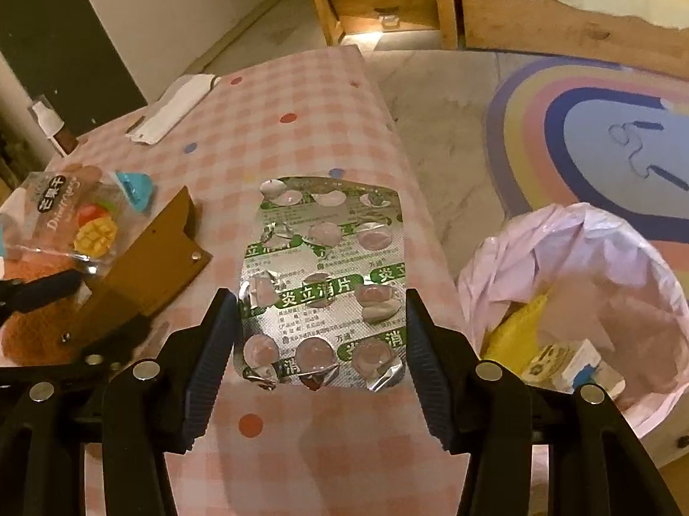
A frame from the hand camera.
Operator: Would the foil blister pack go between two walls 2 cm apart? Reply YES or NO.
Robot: NO
